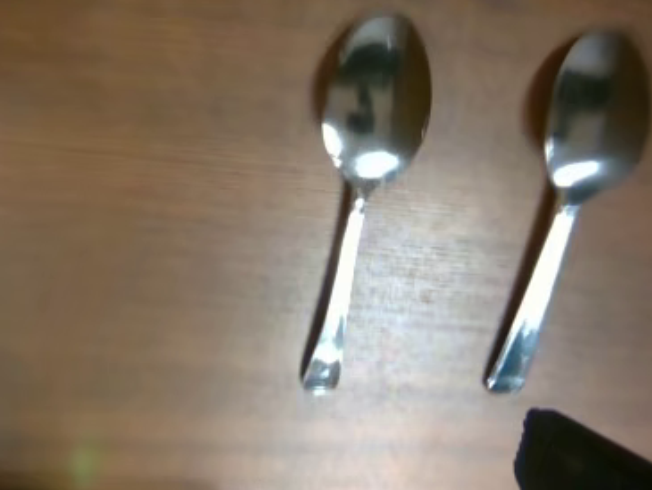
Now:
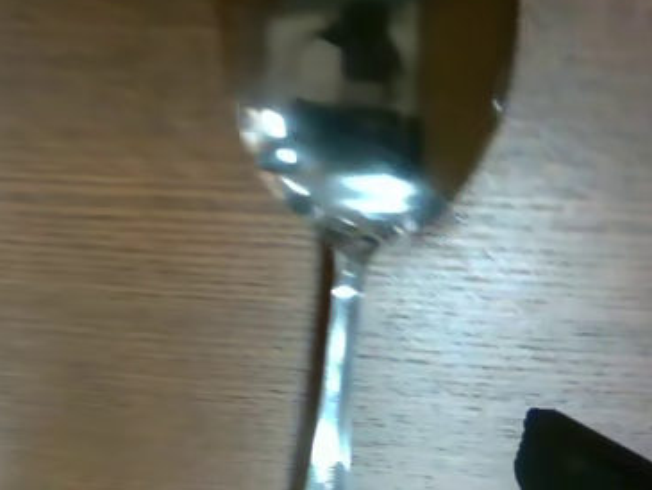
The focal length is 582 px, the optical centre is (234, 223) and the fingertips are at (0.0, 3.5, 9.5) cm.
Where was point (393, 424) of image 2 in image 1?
[368, 294]
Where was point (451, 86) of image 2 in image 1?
[404, 123]
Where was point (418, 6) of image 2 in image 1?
[393, 87]
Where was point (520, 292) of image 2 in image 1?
[432, 218]
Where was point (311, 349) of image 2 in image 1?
[332, 247]
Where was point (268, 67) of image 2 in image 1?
[328, 106]
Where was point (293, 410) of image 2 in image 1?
[318, 285]
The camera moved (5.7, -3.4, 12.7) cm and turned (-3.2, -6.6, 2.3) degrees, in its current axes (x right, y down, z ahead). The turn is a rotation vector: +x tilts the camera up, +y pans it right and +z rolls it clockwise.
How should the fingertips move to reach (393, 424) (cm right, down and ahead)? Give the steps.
Same point in image 1: (368, 294)
Lens distortion: small
Corrected for the turn = (368, 294) rotated by (3.2, 6.6, -2.3) degrees = (442, 256)
Parallax in y = 256 − 424 = -168 px
Pixels from centre = 256 − 223 = 33 px
Depth = (focal length × move down − pixels from centre × move ahead) ÷ parallax = (582 × (-3.4) − 33 × 12.7) ÷ (-168) = (-1978.8 − 419.1) ÷ (-168) = -2397.9 ÷ (-168) = 14.3 cm
Right of the camera = (x − centre x) × depth ÷ focal length = (393 − 234) × 14.3 ÷ 582 = 3.9 cm
Down from the camera = (y − centre y) × depth ÷ focal length = (424 − 223) × 14.3 ÷ 582 = 4.9 cm
Offset = (right, down, depth) − fingertips = (3.9, 4.9, 14.3) − (0.0, 3.5, 9.5) = (3.9, 1.4, 4.8) cm
Would the fingertips close on that exact spot? no
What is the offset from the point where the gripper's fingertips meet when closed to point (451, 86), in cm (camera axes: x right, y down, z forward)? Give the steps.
Same point in image 1: (404, 123)
Lens distortion: small, but there's too little parallax to triangulate reliably
Depth ≈ 8.9 cm
Right of the camera = (x − centre x) × depth ÷ focal length = (451 − 234) × 8.9 ÷ 582 = 3.3 cm
Down from the camera = (y − centre y) × depth ÷ focal length = (86 − 223) × 8.9 ÷ 582 = -2.1 cm
Offset = (right, down, depth) − fingertips = (3.3, -2.1, 8.9) − (0.0, 3.5, 9.5) = (3.3, -5.6, -0.6) cm
Would the fingertips close on that exact spot? no
